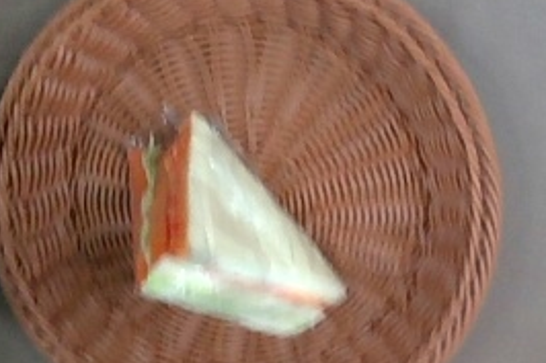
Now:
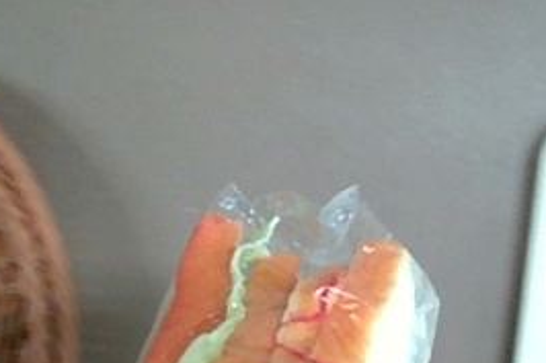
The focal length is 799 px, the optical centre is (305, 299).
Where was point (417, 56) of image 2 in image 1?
out of view
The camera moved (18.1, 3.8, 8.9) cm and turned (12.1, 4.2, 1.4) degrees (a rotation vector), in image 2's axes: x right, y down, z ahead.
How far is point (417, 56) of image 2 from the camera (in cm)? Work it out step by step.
Match in image 1: out of view, so can't triangulate
Depth by eye: about 41.0 cm
